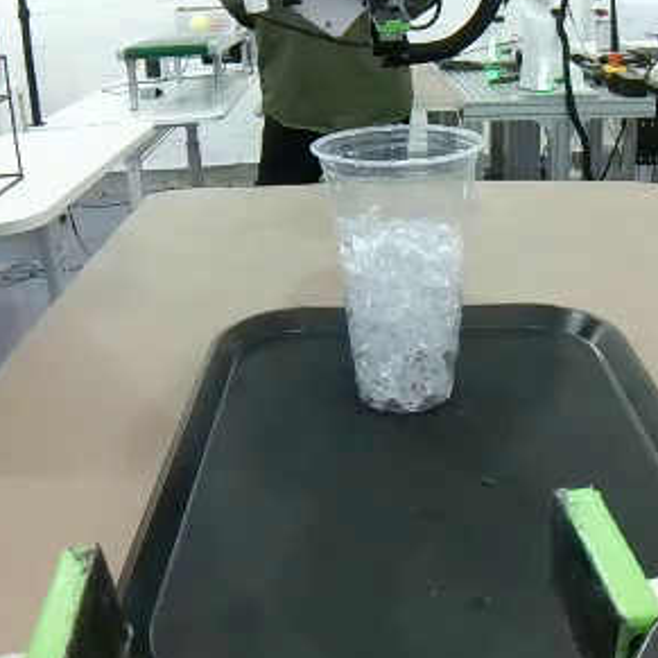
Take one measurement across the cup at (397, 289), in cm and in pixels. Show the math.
Real size ≈ 16.0 cm
Endpoints: (397, 127), (397, 412)
Size in pixels = 412 - 127 = 285 px
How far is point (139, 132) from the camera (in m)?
1.277
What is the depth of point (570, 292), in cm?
59.8
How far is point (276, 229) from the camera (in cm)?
76.2
